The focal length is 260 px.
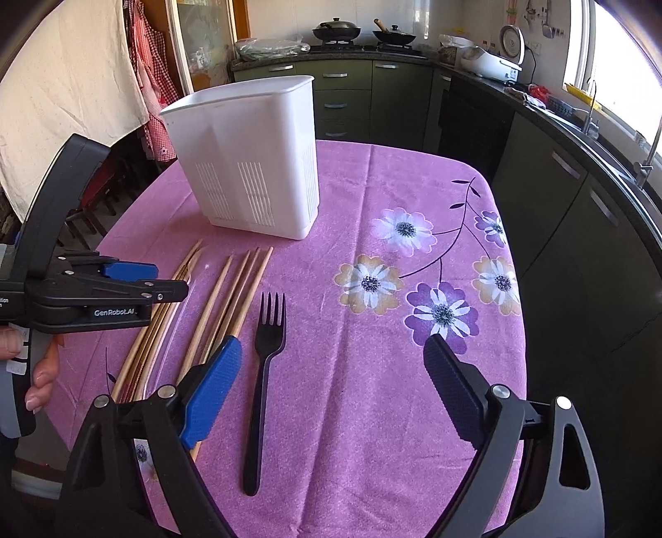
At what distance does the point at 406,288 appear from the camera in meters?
0.228

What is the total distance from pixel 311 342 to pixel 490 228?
25.1 centimetres

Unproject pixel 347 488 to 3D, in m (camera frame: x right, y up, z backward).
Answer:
(0.013, -0.151, -0.131)

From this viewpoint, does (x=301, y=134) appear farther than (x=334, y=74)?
No

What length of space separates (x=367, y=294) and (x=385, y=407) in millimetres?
100

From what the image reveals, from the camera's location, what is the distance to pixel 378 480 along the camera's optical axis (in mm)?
134

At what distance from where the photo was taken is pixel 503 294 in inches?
8.46

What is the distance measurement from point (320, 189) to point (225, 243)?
139 mm

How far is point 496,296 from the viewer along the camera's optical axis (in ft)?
0.702

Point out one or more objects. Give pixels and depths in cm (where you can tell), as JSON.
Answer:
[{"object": "sink", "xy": [611, 153]}, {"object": "chopsticks", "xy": [232, 298], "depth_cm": 22.6}, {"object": "fork", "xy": [267, 352], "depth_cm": 19.4}]

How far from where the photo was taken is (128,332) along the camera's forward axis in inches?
8.14

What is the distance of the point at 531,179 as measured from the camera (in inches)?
24.00

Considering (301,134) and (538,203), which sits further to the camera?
(538,203)

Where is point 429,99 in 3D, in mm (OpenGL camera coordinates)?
(673, 1156, -1318)

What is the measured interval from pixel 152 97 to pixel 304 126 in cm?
113.1

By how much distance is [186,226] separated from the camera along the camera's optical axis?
0.975ft

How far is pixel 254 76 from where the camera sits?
1202 mm

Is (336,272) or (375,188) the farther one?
(375,188)
